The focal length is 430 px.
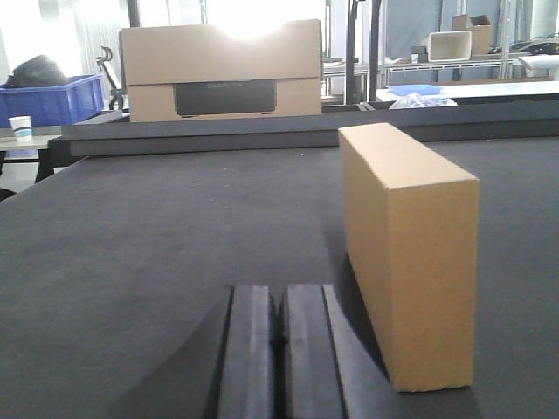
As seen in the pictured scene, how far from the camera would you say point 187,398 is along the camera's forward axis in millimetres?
72

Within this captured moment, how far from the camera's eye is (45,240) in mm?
594

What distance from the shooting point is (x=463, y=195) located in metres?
0.259

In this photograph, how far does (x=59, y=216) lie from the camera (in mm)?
682

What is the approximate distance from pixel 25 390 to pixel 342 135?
0.345 m

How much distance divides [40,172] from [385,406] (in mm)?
1646

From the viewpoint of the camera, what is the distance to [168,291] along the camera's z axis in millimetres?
444

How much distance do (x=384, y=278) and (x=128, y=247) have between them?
365mm

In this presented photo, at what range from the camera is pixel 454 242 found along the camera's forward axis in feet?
0.883

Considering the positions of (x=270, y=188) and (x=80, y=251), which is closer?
(x=80, y=251)

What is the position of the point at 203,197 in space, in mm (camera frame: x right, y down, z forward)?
(-114, 11, 726)

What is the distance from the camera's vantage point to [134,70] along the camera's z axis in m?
1.024

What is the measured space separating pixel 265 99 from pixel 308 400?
1.000 m

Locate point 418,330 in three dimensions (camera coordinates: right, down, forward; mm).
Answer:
(98, 93, 291)

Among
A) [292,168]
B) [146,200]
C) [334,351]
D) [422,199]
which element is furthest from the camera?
[292,168]

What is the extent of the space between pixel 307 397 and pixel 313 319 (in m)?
0.021

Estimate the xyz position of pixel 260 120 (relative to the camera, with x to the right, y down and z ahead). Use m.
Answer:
(-0.025, -0.167, 1.026)

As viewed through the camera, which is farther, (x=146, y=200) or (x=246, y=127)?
(x=246, y=127)

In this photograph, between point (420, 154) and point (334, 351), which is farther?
point (420, 154)

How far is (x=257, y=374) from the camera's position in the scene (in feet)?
0.259

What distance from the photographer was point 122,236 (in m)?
0.592

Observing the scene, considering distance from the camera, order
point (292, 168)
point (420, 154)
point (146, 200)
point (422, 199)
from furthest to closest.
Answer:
point (292, 168) > point (146, 200) > point (420, 154) > point (422, 199)

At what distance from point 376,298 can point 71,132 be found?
3.017 ft
